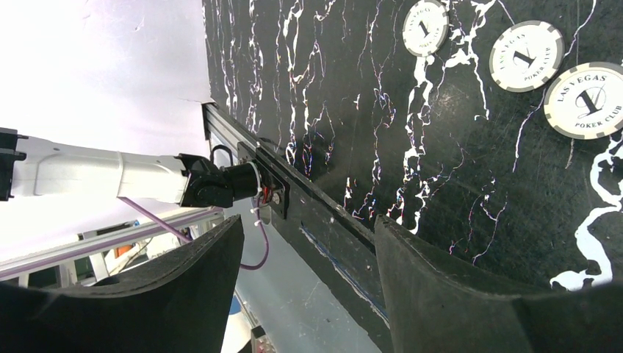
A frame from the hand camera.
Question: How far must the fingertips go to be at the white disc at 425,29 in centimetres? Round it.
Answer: 18 cm.

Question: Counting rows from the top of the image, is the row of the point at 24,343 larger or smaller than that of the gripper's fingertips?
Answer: Larger.

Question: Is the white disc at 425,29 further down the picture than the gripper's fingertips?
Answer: No.

